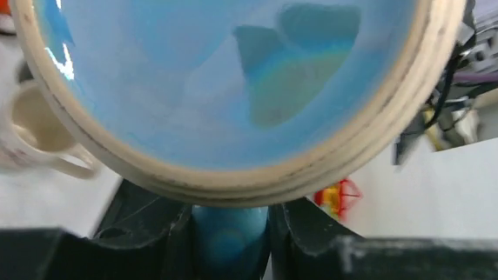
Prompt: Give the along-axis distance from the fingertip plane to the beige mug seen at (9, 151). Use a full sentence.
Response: The forward offset of the beige mug seen at (9, 151) from the gripper's fingertips along the approach axis is 14.1 cm.

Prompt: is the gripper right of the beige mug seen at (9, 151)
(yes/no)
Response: Yes.

